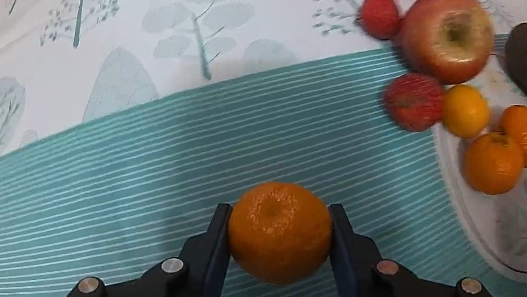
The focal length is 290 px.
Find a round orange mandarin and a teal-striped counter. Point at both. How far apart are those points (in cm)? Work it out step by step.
Round orange mandarin: at (280, 232), depth ≈ 9.5 cm
Teal-striped counter: at (91, 197), depth ≈ 13.9 cm
Gap across the image ≈ 10.8 cm
Depth gap = 13.9 − 9.5 = 4.4 cm
Distance = √(gap across the image² + depth gap²) = √(10.8² + 4.4²) = 11.7 cm
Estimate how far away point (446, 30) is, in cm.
13.9
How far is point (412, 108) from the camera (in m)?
0.144
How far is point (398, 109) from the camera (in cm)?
15.0
